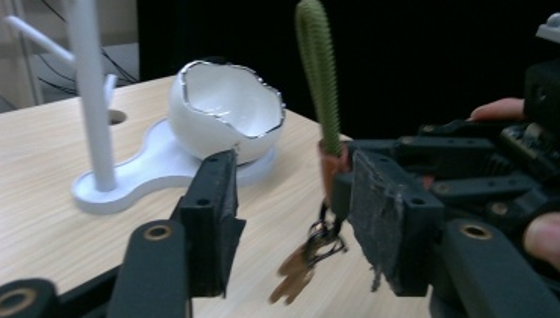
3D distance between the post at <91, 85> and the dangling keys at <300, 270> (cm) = 21.6
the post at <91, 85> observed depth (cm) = 25.9
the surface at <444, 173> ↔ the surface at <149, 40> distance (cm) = 143.2
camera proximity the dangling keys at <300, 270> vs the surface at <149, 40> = dangling keys at <300, 270>
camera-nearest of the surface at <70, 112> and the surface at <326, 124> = surface at <326, 124>
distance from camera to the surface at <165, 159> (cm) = 37.4
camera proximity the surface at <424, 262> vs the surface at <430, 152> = surface at <424, 262>
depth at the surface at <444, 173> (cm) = 18.5
